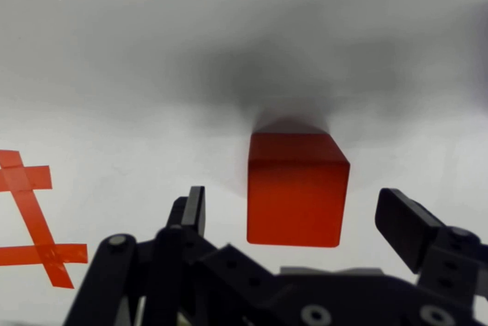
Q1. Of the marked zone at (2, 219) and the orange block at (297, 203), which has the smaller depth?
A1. The orange block

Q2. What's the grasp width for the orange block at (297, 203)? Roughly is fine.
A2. 5 centimeters

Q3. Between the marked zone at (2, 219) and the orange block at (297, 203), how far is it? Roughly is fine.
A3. 23 centimeters

